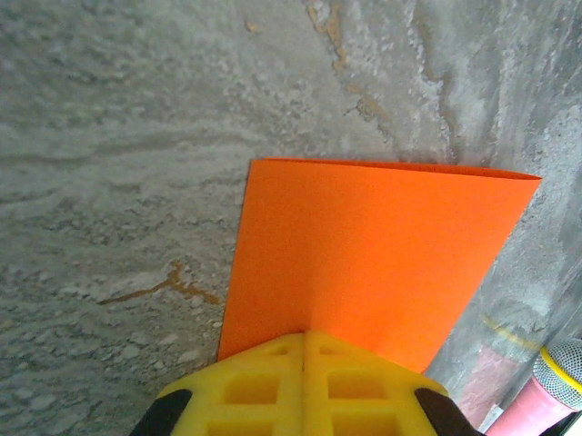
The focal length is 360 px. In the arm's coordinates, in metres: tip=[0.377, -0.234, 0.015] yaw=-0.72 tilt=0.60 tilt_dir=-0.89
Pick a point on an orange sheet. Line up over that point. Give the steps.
Orange sheet: pixel (366, 253)
Where the gripper would land: (298, 350)
Offset right in the picture ≈ 0.017 m
Offset up in the picture ≈ 0.026 m
Picture right, in the arm's axes = (cos(yaw), sin(yaw)) = (cos(-0.72), sin(-0.72)) = (0.752, -0.659)
Picture up, in the arm's axes = (-sin(yaw), cos(yaw)) = (0.659, 0.752)
Move = offset right × picture right + offset up × picture up = 0.017 × (0.752, -0.659) + 0.026 × (0.659, 0.752) = (0.030, 0.008) m
Goal = tip + move = (0.377, -0.234) + (0.030, 0.008) = (0.407, -0.226) m
Distance to move = √(0.030² + 0.008²) = 0.031 m
Lined up before the move (within 0.02 m)? 0.031 ≥ 0.02, so no
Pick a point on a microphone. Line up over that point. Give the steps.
Microphone: pixel (550, 395)
Where the gripper would land: (298, 350)
Offset right in the picture ≈ 0.237 m
Offset up in the picture ≈ -0.202 m
Picture right, in the arm's axes = (cos(yaw), sin(yaw)) = (cos(-0.72), sin(-0.72)) = (0.752, -0.659)
Picture up, in the arm's axes = (-sin(yaw), cos(yaw)) = (0.659, 0.752)
Move = offset right × picture right + offset up × picture up = 0.237 × (0.752, -0.659) + (-0.202) × (0.659, 0.752) = (0.045, -0.308) m
Goal = tip + move = (0.377, -0.234) + (0.045, -0.308) = (0.422, -0.542) m
Distance to move = √(0.045² + (-0.308)²) = 0.311 m
Lined up before the move (within 0.02 m)? 0.311 ≥ 0.02, so no
